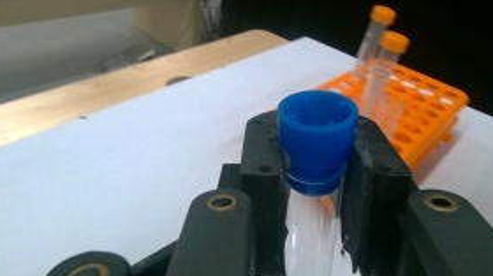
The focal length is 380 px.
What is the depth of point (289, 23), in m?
1.464
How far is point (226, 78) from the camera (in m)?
0.496
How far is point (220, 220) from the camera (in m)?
0.067
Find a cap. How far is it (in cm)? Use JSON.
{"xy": [317, 134], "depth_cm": 8.6}
